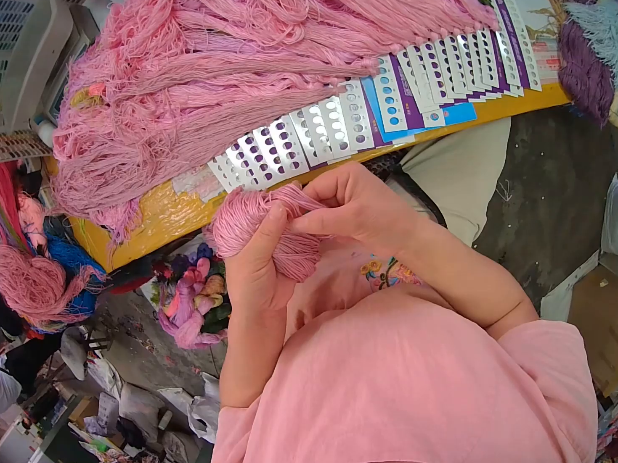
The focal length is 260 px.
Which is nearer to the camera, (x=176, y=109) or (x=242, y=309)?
(x=242, y=309)

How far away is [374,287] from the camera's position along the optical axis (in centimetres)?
30.1

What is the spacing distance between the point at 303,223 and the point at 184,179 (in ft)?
0.81

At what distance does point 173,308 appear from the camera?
0.86m

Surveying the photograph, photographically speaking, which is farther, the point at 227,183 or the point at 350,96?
the point at 227,183

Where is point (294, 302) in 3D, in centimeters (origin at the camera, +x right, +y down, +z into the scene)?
(-1.8, 9.1, 32.7)

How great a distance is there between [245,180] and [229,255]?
6.02 inches

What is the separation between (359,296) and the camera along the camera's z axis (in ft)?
0.98

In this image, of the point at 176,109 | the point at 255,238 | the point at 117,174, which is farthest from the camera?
the point at 117,174

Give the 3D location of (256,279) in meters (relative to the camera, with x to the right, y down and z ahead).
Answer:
(-0.043, 0.039, 0.206)

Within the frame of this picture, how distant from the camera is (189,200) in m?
0.36

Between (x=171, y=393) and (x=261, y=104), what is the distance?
2.00 metres

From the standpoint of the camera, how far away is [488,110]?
269 millimetres

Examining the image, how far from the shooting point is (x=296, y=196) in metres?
0.21

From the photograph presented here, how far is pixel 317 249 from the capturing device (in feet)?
0.81

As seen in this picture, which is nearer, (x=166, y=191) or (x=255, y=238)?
(x=255, y=238)

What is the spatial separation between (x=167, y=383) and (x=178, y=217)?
5.558 feet

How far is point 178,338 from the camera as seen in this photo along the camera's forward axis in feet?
2.73

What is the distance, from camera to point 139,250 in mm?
408

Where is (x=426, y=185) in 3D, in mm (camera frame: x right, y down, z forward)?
(188, -73, 385)

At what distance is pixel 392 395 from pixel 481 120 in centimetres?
34.8

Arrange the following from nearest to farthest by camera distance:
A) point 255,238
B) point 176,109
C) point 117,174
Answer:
point 255,238 → point 176,109 → point 117,174

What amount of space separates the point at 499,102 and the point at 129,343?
2048 mm
